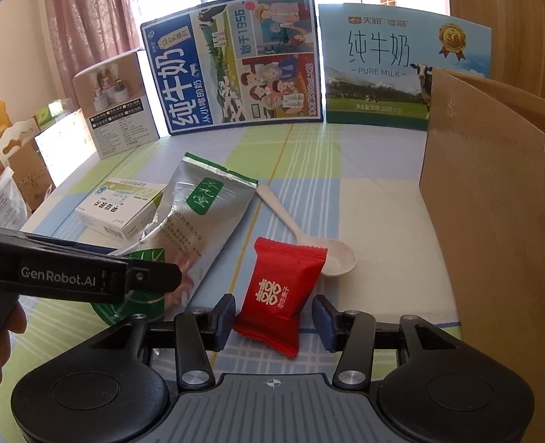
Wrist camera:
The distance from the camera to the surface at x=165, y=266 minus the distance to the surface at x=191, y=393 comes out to 9.1 cm.
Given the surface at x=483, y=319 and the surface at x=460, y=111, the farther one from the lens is the surface at x=460, y=111.
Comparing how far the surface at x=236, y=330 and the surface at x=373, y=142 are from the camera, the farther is the surface at x=373, y=142.
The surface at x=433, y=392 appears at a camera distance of 4.3 cm.
